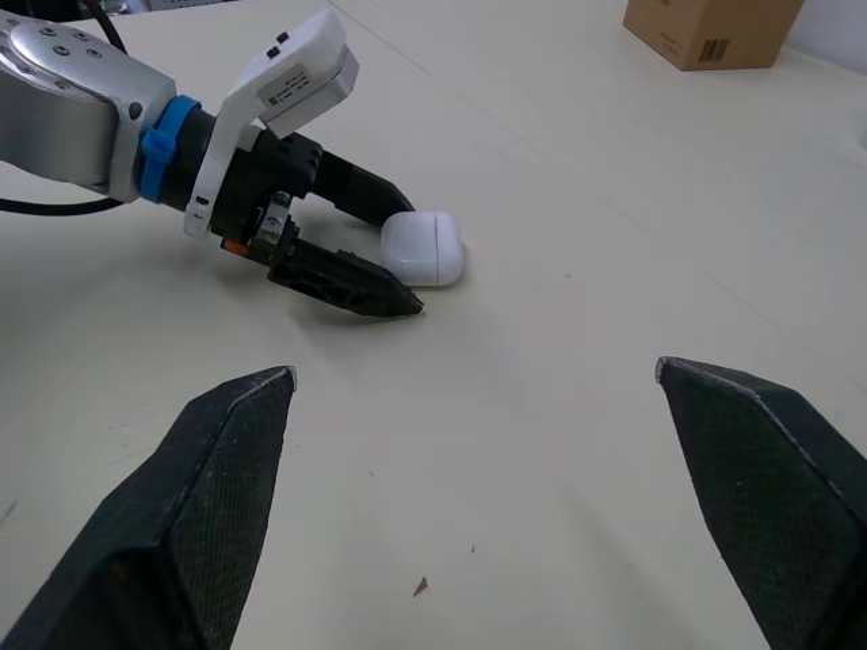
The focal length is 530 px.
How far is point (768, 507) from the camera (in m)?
0.071
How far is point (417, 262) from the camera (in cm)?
27.7
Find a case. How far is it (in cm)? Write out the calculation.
Location: (424, 247)
Edges: (379, 249), (463, 249)
Size in the image = 463 − 379 = 84 px
Real size ≈ 4.5 cm
Distance from the camera = focal length × real size ÷ size in the image = 530 × 4.5 ÷ 84 = 28.4 cm
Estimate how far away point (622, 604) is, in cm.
17.0
